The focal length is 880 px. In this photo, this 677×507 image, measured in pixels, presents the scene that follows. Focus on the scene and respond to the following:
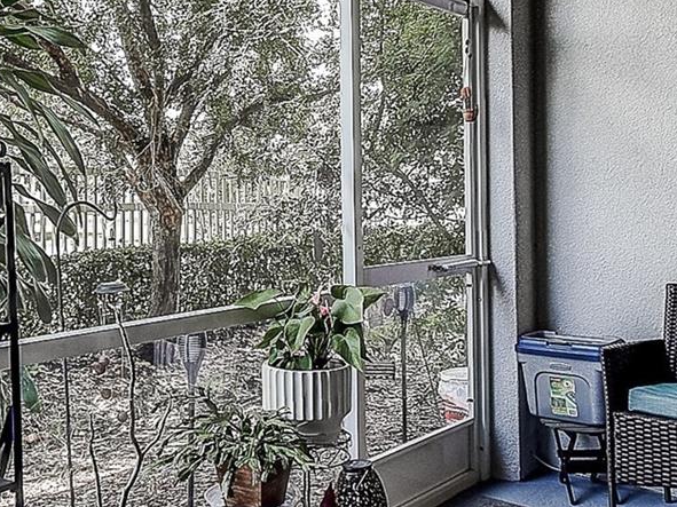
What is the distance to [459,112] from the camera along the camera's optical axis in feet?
12.8

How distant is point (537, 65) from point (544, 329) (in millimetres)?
1211

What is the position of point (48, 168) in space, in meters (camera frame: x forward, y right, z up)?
(1.78, -0.61, 0.18)

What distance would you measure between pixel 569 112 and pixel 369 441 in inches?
69.8

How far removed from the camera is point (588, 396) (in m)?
3.68

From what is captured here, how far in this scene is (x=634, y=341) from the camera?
12.3 feet

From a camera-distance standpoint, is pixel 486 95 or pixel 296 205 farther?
pixel 486 95

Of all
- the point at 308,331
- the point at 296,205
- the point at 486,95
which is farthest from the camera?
the point at 486,95

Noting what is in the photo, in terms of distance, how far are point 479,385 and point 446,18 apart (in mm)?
1606

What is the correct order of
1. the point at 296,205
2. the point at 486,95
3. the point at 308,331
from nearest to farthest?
the point at 308,331 < the point at 296,205 < the point at 486,95

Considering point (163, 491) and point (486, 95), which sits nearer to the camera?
point (163, 491)

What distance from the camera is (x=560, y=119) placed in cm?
405

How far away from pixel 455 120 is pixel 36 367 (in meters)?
2.37

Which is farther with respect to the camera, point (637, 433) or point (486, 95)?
point (486, 95)

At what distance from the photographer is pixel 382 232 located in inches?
132

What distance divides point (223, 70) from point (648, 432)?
200 centimetres

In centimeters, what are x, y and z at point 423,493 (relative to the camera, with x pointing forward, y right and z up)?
(361, 32, -95)

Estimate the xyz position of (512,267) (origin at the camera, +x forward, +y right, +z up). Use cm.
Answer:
(396, 75, -5)

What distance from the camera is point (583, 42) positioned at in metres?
3.97

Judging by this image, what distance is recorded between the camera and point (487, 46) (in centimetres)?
396

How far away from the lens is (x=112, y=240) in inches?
90.3

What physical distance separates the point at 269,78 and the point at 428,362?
1.47 meters

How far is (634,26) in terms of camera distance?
3843 millimetres
